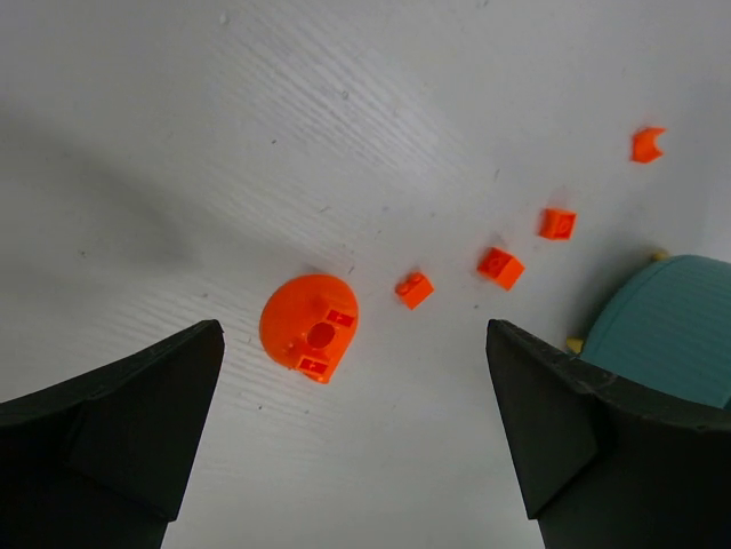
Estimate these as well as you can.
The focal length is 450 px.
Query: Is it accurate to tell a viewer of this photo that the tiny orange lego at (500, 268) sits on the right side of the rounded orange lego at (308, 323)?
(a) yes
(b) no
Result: (a)
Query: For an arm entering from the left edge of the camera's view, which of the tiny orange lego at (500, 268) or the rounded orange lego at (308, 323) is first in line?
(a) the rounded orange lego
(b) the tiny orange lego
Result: (a)
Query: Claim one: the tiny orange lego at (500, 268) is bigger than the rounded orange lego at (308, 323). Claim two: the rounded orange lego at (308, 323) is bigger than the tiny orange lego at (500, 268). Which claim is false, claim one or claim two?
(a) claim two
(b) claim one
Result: (b)
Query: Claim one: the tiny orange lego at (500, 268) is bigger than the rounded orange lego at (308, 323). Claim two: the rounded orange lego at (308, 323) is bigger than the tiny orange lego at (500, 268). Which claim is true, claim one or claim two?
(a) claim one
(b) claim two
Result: (b)
